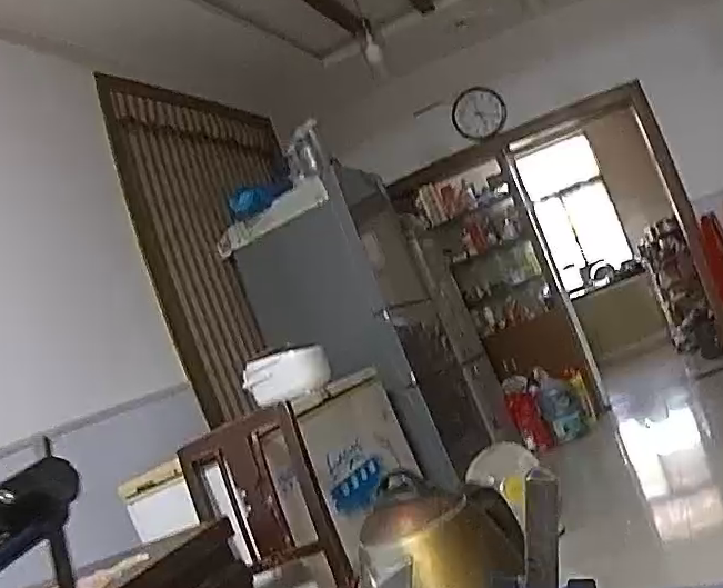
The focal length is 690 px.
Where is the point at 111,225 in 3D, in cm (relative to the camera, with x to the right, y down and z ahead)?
(-101.0, -30.1, 261.3)

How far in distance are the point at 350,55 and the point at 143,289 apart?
218.3 centimetres

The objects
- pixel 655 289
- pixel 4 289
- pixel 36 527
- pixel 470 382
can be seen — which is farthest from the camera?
pixel 655 289

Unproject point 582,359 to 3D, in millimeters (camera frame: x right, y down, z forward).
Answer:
(1460, 424, 4347)

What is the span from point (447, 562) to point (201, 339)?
8.184 feet

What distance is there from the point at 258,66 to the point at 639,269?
2.930 m

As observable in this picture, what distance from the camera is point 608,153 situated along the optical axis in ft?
14.716

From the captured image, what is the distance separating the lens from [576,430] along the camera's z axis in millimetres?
3965

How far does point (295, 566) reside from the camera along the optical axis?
161.7 centimetres

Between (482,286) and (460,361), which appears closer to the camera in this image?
(460,361)

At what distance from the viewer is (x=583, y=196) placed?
15.063ft

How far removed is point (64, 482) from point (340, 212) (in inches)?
111.49

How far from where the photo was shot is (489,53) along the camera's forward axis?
4.477m

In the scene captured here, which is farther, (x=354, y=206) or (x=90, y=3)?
(x=354, y=206)

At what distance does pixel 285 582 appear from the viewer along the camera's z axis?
1.624 m

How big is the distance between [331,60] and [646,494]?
3.075 meters

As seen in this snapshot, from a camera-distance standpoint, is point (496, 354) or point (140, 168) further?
point (496, 354)

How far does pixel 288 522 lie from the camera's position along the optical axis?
1661 mm

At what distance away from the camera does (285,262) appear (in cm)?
312.9

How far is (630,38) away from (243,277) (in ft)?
9.704

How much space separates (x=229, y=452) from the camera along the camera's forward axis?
172.1 centimetres

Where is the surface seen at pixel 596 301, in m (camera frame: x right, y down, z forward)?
(1.686, 0.036, 4.728)

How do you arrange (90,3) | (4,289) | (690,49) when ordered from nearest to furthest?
(4,289) < (90,3) < (690,49)
